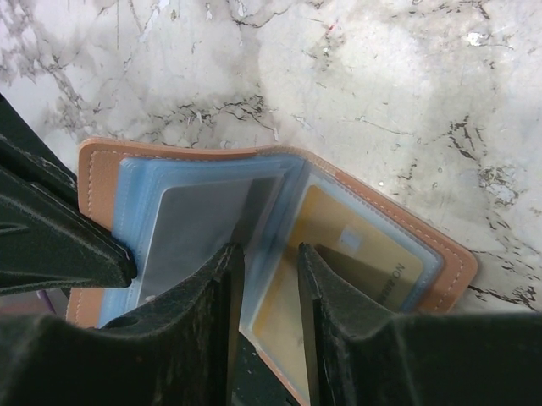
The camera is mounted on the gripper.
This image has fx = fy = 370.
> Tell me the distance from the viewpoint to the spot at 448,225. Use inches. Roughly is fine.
5 in
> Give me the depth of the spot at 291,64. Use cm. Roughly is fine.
15 cm
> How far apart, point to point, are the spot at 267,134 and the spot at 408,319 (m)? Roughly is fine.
0.14 m
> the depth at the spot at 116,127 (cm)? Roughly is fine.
26 cm
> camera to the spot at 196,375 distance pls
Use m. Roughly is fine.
0.08 m
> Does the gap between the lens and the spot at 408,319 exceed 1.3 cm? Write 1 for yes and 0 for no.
1
